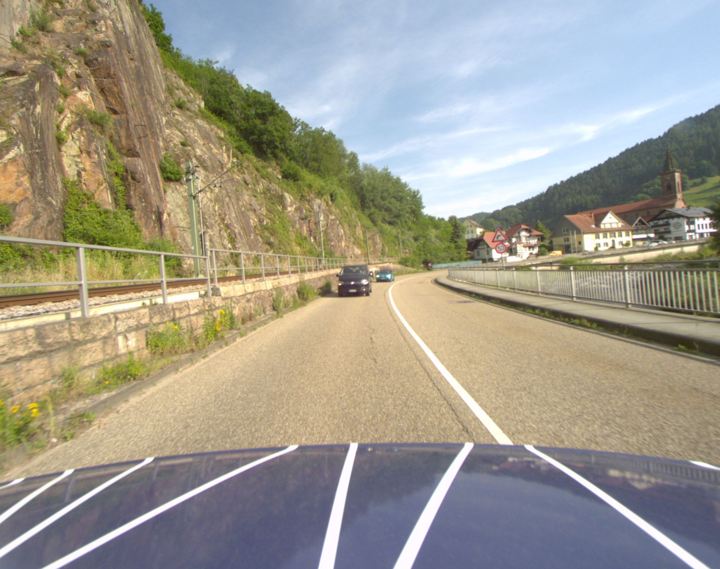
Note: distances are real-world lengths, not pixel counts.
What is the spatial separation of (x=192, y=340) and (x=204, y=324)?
80 centimetres

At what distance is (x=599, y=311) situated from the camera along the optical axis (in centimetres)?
890

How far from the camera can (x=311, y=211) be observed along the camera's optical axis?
174ft

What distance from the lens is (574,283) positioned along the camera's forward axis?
11345 mm

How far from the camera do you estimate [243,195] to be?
125 ft

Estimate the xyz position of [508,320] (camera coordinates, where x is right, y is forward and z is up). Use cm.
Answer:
(407, 948, -99)

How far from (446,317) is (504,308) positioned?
3.00m

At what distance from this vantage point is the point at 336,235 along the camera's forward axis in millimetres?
57399

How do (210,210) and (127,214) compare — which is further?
(210,210)

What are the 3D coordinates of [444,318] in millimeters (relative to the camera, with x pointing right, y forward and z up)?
(2522, 10250, -999)

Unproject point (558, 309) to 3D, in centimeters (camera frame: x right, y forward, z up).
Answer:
(572, 996, -70)

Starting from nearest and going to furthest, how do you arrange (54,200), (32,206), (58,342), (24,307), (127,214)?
1. (58,342)
2. (24,307)
3. (32,206)
4. (54,200)
5. (127,214)

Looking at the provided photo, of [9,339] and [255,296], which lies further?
[255,296]

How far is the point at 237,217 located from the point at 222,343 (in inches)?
1095

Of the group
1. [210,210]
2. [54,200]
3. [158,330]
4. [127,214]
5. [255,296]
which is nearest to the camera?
[158,330]

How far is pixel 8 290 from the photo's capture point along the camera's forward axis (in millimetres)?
10899

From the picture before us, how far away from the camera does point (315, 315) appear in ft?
43.1

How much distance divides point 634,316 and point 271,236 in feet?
117

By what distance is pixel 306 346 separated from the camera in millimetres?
7785

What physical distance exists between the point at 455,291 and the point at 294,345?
14.1m

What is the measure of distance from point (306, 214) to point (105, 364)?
45344 mm

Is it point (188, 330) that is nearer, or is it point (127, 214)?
point (188, 330)

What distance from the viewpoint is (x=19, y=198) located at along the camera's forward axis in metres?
13.3
